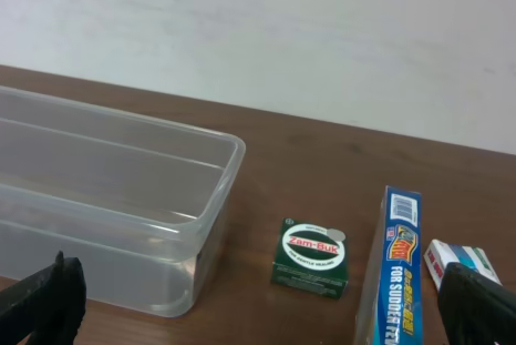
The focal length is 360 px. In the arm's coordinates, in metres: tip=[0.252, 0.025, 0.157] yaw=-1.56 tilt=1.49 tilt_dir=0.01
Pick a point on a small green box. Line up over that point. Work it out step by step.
Small green box: at (310, 266)
Where the gripper would land: below the picture
Offset right in the picture: about 0.052 m
Offset up in the picture: about 0.150 m
Picture right, in the arm's axes = (cos(yaw), sin(yaw)) = (cos(-1.56), sin(-1.56)) = (0.011, -1.000)
Picture up, in the arm's axes = (-sin(yaw), cos(yaw)) = (1.000, 0.011)
Move = offset right * picture right + offset up * picture up = 0.052 * (0.011, -1.000) + 0.150 * (1.000, 0.011) = (0.151, -0.050) m
New position = tip + move = (0.252, 0.025) + (0.151, -0.050) = (0.403, -0.025) m
Length of the move = sqrt(0.151^2 + (-0.050)^2) = 0.159 m
Already lined up (within 0.02 m)? 0.159 >= 0.02, so no
